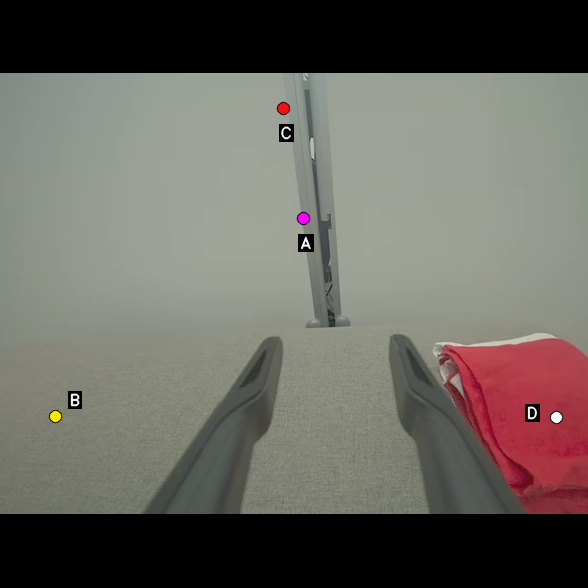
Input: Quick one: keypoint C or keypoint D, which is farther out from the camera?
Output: Keypoint C
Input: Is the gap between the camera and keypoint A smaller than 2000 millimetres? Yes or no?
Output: Yes
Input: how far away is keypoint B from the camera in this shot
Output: 380 millimetres
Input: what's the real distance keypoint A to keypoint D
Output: 616 millimetres
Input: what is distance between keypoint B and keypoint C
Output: 651 millimetres
